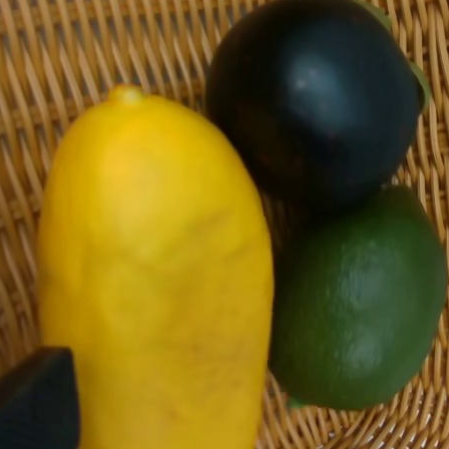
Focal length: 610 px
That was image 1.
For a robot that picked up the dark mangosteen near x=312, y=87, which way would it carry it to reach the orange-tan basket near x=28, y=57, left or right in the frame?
Left.
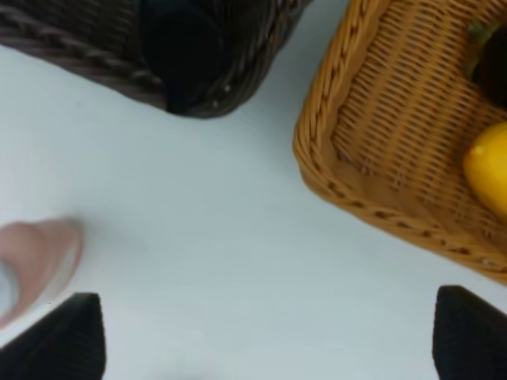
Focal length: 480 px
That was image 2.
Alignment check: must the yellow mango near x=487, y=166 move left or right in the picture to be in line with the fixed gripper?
Left.
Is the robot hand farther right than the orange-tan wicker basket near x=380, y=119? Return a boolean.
False
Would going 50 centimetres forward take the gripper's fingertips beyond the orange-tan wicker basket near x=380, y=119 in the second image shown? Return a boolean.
True
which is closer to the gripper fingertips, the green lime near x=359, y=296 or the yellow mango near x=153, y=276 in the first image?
The yellow mango.
